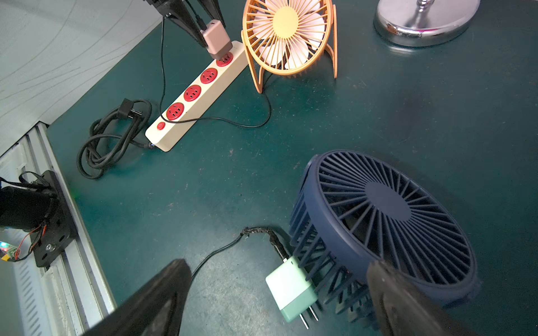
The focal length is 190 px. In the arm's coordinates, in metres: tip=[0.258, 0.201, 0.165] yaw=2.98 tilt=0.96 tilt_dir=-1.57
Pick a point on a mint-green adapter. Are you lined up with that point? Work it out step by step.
Mint-green adapter: at (290, 290)
Spot straight below the gripper: (301, 270)
Error right in the picture ≈ -0.011 m
Error up in the picture ≈ -0.017 m
Picture right, in the arm's axes = (cos(yaw), sin(yaw)) = (cos(2.98), sin(2.98)) = (-0.987, 0.161)
Picture up, in the arm's axes = (-sin(yaw), cos(yaw)) = (-0.161, -0.987)
Move = error right × picture right + error up × picture up = -0.011 × (-0.987, 0.161) + (-0.017) × (-0.161, -0.987) = (0.014, 0.015) m
Target = tip + move = (0.258, 0.201) + (0.014, 0.015) = (0.272, 0.216) m
Distance to move = √(0.014² + 0.015²) = 0.021 m
Lined up (within 0.02 m)? 0.021 ≥ 0.02, so no
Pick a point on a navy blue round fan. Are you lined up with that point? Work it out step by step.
Navy blue round fan: at (387, 215)
Spot straight below the gripper: (301, 270)
Error right in the picture ≈ 0.075 m
Error up in the picture ≈ 0.037 m
Picture right, in the arm's axes = (cos(yaw), sin(yaw)) = (cos(2.98), sin(2.98)) = (-0.987, 0.161)
Picture up, in the arm's axes = (-sin(yaw), cos(yaw)) = (-0.161, -0.987)
Move = error right × picture right + error up × picture up = 0.075 × (-0.987, 0.161) + 0.037 × (-0.161, -0.987) = (-0.080, -0.024) m
Target = tip + move = (0.258, 0.201) + (-0.080, -0.024) = (0.178, 0.177) m
Distance to move = √((-0.080)² + (-0.024)²) = 0.084 m
Lined up (within 0.02 m)? 0.084 ≥ 0.02, so no
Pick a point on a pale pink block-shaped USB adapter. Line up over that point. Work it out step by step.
Pale pink block-shaped USB adapter: at (217, 39)
Spot straight below the gripper: (301, 270)
Error right in the picture ≈ -0.119 m
Error up in the picture ≈ 0.327 m
Picture right, in the arm's axes = (cos(yaw), sin(yaw)) = (cos(2.98), sin(2.98)) = (-0.987, 0.161)
Picture up, in the arm's axes = (-sin(yaw), cos(yaw)) = (-0.161, -0.987)
Move = error right × picture right + error up × picture up = -0.119 × (-0.987, 0.161) + 0.327 × (-0.161, -0.987) = (0.065, -0.342) m
Target = tip + move = (0.258, 0.201) + (0.065, -0.342) = (0.323, -0.141) m
Distance to move = √(0.065² + (-0.342)²) = 0.348 m
Lined up before the move (within 0.02 m)? 0.348 ≥ 0.02, so no
